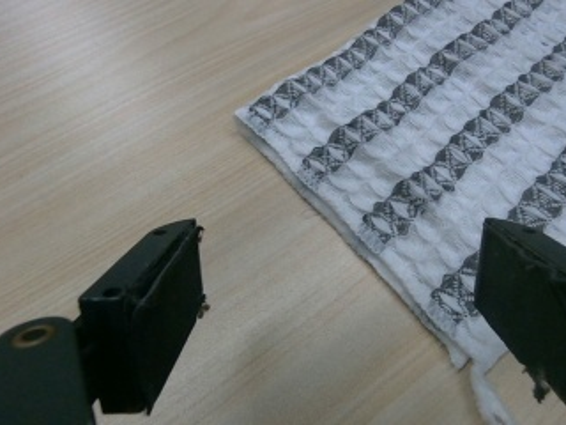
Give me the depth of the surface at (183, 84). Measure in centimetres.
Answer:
Its depth is about 20.1 cm.
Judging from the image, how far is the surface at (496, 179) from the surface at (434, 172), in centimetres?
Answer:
Around 2.3 cm, point to point.
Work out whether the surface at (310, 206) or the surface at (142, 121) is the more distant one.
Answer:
It would be the surface at (142, 121).
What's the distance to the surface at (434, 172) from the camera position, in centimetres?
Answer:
It's roughly 14.6 cm from the lens.
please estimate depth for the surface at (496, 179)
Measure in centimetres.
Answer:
Estimated at 13.9 cm.
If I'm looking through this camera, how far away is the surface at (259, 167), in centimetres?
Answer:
It's 16.4 cm away.
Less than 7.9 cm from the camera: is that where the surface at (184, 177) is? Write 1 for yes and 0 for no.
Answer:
0
